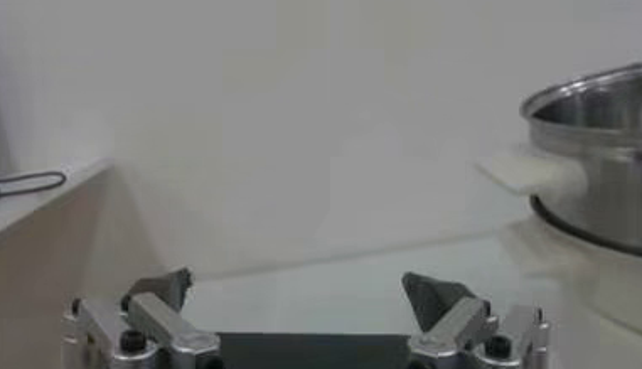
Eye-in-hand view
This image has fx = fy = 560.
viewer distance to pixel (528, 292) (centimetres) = 61.0
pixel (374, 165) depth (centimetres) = 75.3
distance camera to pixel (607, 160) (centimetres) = 33.0
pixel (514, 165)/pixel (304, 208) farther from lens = pixel (304, 208)
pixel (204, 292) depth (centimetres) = 77.1
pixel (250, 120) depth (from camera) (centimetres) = 75.3
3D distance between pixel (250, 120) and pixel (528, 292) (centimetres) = 40.0
